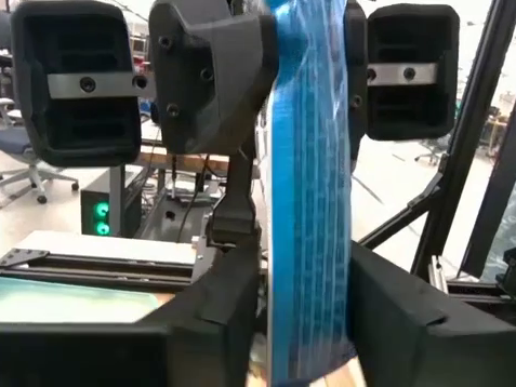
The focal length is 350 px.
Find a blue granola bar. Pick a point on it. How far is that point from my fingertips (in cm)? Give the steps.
Where the fingertips would meet: pixel (305, 257), depth ~ 11.0 cm
Blue granola bar: pixel (308, 192), depth ~ 8.2 cm
Ahead = object depth - fingertip depth = 8.2 - 11.0 = -2.8 cm
Right of the fingertips ~ -0.2 cm
Down from the fingertips ~ -2.0 cm
Distance = sqrt(ahead**2 + right**2 + down**2) = sqrt((-2.8)**2 + (-0.2)**2 + (-2.0)**2) = 3.4 cm
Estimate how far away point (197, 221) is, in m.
2.655
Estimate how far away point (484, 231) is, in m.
2.533
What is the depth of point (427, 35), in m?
0.167
